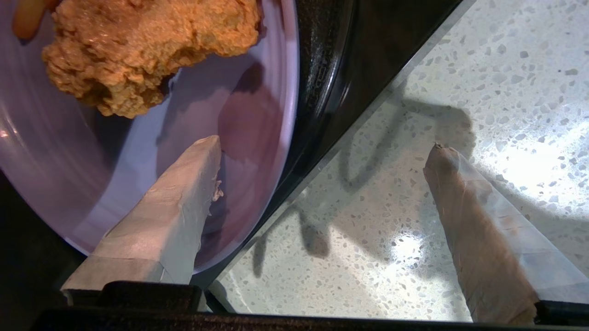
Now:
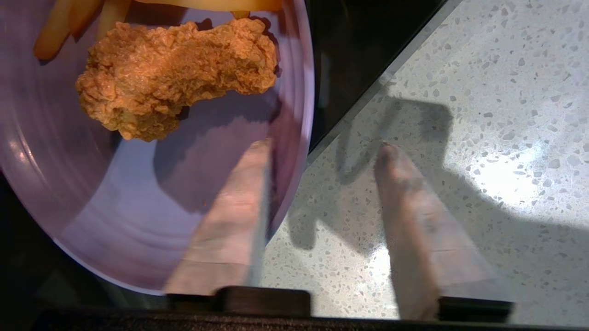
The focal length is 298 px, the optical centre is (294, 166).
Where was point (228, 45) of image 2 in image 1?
out of view
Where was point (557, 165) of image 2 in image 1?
out of view
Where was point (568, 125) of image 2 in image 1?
out of view
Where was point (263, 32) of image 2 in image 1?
out of view
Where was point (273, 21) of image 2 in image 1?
out of view
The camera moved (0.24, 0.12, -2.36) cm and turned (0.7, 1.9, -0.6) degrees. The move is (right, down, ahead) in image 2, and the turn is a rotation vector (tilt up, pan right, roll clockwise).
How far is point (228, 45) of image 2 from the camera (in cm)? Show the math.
In image 1: out of view, so can't triangulate
Depth ≈ 11.8 cm
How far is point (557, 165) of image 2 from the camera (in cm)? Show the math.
In image 1: out of view, so can't triangulate
Depth ≈ 14.8 cm
